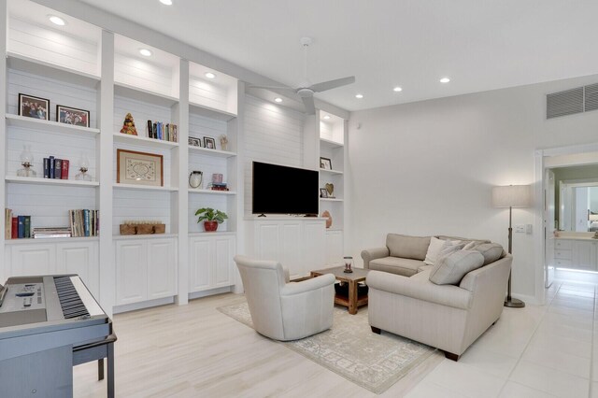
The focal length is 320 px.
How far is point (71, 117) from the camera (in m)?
3.54
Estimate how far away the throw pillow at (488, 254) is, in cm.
329.1
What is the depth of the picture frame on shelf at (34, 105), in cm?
329.5
